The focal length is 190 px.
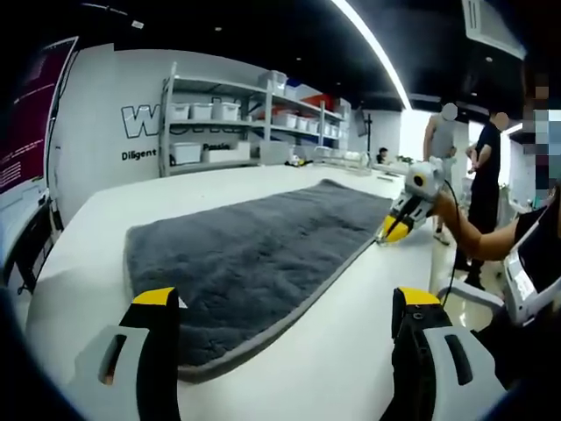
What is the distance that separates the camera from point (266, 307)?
6.44 inches

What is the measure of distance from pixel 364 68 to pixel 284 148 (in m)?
2.579

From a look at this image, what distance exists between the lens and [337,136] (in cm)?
426.3

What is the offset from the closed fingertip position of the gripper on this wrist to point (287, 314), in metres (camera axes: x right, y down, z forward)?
(0.006, 0.049, 0.033)

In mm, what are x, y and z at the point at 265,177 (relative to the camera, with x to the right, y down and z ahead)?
(-94, -158, 906)

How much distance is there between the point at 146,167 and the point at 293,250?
267.7cm

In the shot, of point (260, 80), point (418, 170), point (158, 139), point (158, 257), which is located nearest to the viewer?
point (158, 257)

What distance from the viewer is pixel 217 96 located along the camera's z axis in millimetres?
2480

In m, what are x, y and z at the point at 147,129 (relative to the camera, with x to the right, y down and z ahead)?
(-1.869, -1.098, 1.862)

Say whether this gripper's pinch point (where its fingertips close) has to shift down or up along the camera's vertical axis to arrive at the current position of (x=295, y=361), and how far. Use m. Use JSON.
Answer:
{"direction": "down", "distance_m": 0.071}

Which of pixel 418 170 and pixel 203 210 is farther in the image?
pixel 203 210

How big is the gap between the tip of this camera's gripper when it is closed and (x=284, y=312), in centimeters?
5.9

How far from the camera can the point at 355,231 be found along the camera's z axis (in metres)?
0.340

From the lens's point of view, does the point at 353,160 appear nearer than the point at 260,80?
Yes

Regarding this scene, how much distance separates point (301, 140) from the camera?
4.231 m

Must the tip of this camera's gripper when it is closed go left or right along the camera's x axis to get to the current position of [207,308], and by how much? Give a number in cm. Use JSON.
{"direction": "left", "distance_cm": 7.2}

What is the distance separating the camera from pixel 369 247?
0.957ft

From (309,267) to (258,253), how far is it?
0.075m

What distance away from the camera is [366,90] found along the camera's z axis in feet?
12.759

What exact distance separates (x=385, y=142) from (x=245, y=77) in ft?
15.333

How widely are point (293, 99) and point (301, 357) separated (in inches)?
136.64

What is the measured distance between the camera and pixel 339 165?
155.3 centimetres

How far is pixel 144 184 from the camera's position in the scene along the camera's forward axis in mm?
756

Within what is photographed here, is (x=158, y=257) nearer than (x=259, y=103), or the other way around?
(x=158, y=257)

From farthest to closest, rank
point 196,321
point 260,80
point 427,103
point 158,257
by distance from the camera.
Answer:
point 427,103
point 260,80
point 158,257
point 196,321

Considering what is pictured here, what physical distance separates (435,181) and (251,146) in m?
2.983

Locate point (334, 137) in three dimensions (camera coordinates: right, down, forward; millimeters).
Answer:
(1219, -1758, 4178)
